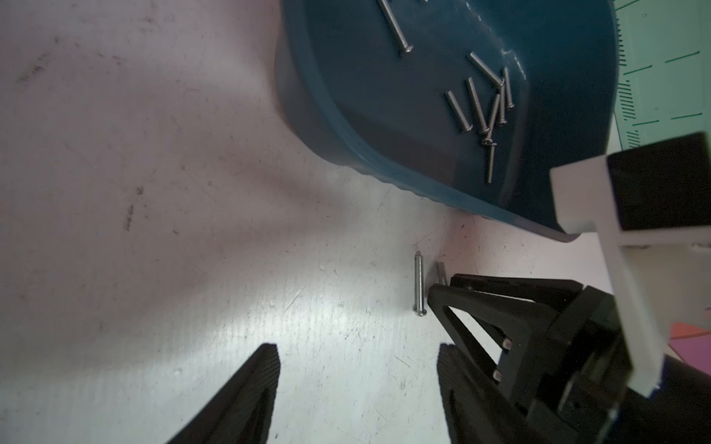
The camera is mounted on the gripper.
The storage box at (x=366, y=95) closer than 280 millimeters to the fingertips?
(1) No
(2) Yes
Answer: (2) Yes
